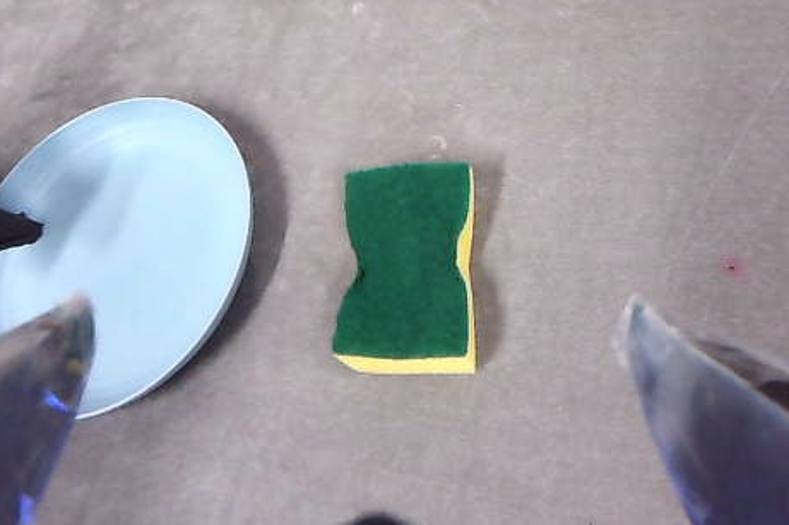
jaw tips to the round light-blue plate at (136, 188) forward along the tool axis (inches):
13.2
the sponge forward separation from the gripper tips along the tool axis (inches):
7.6
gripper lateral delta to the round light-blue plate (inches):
5.6 left
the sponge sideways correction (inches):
0.8 right
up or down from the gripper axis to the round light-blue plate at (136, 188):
down
